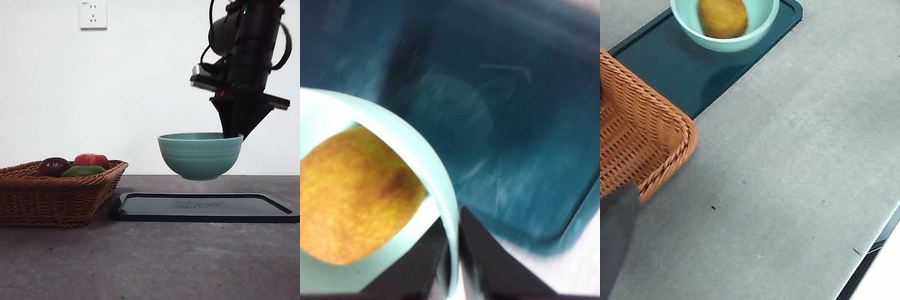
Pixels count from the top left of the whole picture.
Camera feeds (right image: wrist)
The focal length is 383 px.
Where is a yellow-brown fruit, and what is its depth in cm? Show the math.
Location: (722, 11)
Opposite edges: (698, 12), (746, 12)
Apparent span = 746 - 698 = 48 px
Actual span ≈ 6.3 cm
Depth = focal length * actual span / apparent span = 383 * 6.3 / 48 = 50.3 cm
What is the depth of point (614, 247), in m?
0.11
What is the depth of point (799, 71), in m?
0.52
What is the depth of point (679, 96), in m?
0.50
